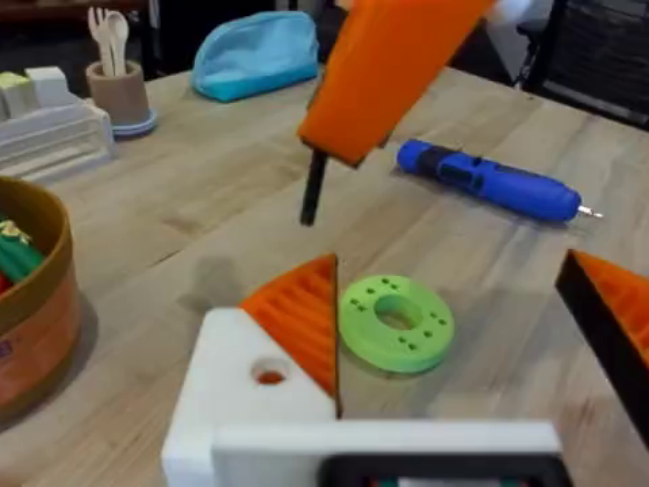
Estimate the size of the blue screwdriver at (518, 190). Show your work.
Actual size: about 24.2 cm
Edges: (399, 153), (602, 216)
Size in the image = sqrt((602 - 399)^2 + (216 - 153)^2) = 213 px
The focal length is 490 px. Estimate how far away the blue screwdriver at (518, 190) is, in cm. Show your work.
Depth = focal length * actual size / size in the image = 490 * 24.2 / 213 = 55.7 cm
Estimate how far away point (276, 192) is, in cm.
51.9
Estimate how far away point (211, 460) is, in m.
0.093
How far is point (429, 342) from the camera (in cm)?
35.6
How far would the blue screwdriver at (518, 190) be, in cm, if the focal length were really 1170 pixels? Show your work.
Depth = focal length * actual size / size in the image = 1170 * 24.2 / 213 = 132.9 cm
